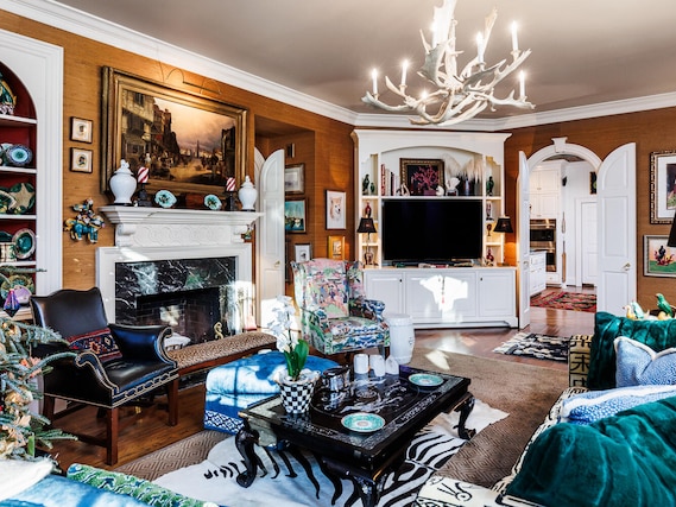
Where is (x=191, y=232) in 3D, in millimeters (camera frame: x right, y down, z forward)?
(-1360, -198, 4211)

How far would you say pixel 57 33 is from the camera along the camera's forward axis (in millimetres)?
3278

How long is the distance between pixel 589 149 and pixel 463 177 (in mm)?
1577

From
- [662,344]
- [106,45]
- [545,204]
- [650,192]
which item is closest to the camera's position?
[662,344]

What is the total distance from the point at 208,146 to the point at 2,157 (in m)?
1.71

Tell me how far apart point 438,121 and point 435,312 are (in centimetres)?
355

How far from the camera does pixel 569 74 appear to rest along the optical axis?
4.74m

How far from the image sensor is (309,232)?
19.2ft

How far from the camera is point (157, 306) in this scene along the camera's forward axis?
4.10 metres

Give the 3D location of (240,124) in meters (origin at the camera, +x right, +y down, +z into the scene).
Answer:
(-1.00, -1.33, 4.67)

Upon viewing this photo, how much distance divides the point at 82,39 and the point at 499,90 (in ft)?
13.9

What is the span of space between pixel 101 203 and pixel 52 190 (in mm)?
396

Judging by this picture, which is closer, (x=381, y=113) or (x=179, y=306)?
(x=179, y=306)

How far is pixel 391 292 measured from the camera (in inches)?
238

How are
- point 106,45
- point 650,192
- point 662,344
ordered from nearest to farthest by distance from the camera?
point 662,344
point 106,45
point 650,192

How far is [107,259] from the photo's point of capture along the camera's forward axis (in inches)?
140

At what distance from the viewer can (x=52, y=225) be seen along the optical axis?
10.6ft

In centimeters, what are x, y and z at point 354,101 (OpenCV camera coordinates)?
(20, -189, 570)

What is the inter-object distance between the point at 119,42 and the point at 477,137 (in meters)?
4.56

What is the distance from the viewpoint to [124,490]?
0.93 metres

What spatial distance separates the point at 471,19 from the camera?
352cm

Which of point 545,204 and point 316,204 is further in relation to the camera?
point 545,204

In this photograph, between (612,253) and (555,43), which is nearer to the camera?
(555,43)
